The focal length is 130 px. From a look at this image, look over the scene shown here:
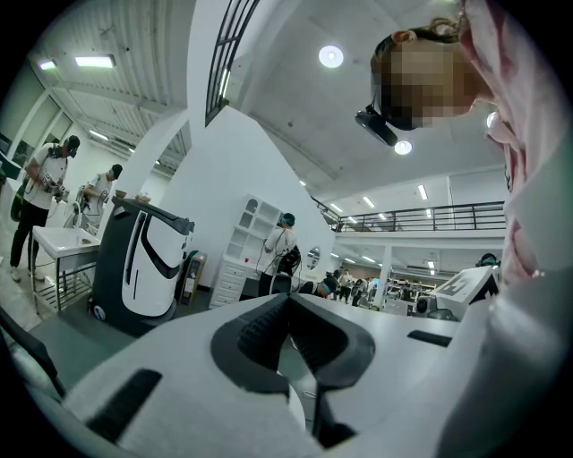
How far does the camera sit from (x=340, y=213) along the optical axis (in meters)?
8.04

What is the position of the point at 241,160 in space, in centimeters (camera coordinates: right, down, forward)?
(-86.9, -129.9, 238.3)

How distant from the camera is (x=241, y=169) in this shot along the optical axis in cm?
237.6

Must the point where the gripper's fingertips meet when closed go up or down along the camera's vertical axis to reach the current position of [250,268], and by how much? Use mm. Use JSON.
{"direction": "down", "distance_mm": 544}

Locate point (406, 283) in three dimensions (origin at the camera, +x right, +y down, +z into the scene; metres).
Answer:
(3.506, 1.632, 3.027)

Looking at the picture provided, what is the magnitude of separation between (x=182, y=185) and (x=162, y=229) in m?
1.55

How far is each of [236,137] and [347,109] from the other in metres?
3.79

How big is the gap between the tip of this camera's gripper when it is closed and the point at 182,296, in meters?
1.93

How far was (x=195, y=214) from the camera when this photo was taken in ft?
6.47

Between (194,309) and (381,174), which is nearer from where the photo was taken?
(194,309)

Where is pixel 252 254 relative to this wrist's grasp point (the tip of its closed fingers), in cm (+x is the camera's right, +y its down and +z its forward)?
(-59.4, 41.9, 219.7)

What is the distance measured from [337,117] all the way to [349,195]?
380.1 cm

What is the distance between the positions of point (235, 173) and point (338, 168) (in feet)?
18.18

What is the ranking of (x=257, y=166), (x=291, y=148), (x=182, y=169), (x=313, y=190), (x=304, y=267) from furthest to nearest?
(x=313, y=190), (x=291, y=148), (x=304, y=267), (x=257, y=166), (x=182, y=169)

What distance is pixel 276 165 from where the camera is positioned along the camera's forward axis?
277.4 cm

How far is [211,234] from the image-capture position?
2092mm

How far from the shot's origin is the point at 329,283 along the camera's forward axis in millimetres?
1682

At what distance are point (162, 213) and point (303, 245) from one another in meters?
2.64

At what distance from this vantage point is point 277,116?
4.49 metres

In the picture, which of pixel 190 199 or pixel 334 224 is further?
pixel 334 224

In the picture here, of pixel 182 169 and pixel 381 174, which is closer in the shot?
pixel 182 169

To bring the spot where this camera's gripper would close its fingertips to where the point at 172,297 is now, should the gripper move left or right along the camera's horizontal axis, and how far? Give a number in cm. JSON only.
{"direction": "left", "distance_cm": 109.3}

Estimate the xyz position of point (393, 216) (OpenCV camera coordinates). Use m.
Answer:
(3.878, -0.423, 4.141)

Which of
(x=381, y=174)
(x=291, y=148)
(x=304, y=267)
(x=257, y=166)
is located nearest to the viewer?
(x=257, y=166)

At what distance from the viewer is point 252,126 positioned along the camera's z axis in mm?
2519

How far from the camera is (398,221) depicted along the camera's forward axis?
12.969 feet

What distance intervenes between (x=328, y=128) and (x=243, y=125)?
3562mm
